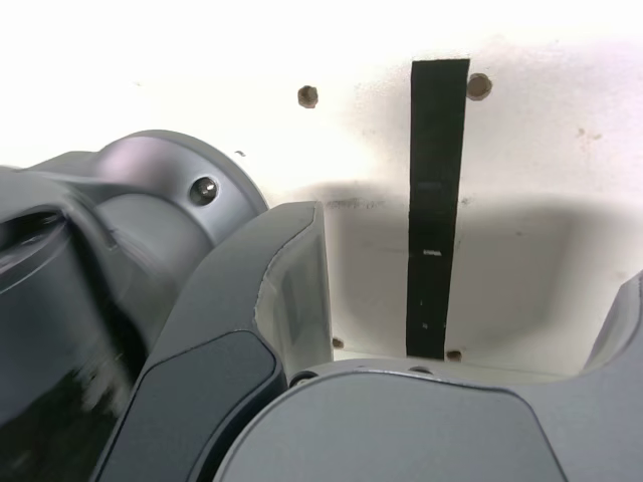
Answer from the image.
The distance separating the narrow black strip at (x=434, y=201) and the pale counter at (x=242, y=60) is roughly 9.7 cm.
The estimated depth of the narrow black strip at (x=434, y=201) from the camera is 16.6 cm.
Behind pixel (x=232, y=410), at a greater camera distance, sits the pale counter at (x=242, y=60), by 9.4 cm.
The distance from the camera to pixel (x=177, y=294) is 15.1 cm.
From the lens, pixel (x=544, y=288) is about 17.5 cm away.
